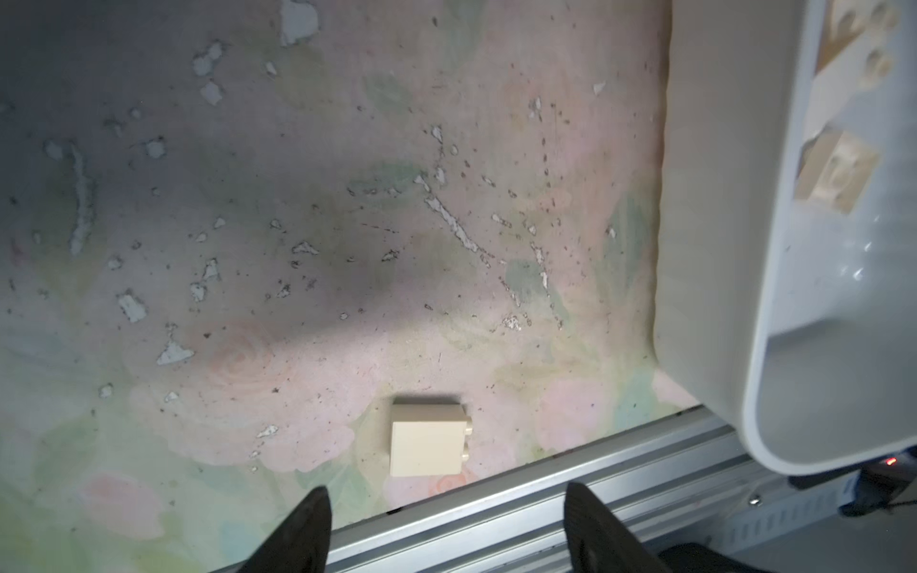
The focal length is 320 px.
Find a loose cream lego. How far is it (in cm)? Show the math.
Location: (428, 440)
Edges: (391, 440), (464, 440)
Size in the image = 464 - 391 = 73 px
True size ~ 3.8 cm
Distance = focal length * true size / size in the image = 320 * 3.8 / 73 = 16.7 cm
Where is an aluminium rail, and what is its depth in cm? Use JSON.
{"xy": [545, 500], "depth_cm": 21.0}
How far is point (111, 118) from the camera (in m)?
0.118
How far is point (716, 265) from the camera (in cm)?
12.7
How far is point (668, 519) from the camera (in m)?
0.229
